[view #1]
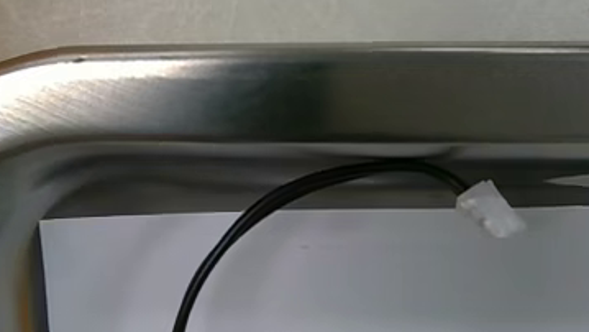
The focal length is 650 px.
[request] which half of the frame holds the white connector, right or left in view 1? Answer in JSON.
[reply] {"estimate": "right"}
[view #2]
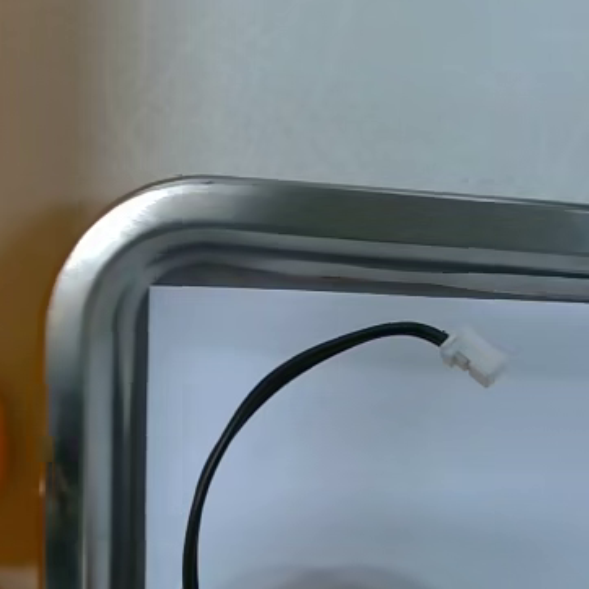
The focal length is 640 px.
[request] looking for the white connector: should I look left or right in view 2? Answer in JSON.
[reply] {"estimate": "right"}
